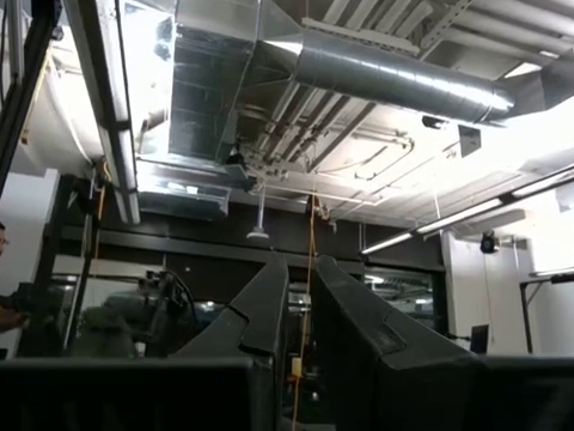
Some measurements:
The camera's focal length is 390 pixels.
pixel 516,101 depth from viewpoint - 103.4 in
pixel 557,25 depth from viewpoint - 90.6 in
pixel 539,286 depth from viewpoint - 187.5 in
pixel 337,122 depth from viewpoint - 135.1 in
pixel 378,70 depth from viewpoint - 89.1 in
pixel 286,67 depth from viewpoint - 90.7 in
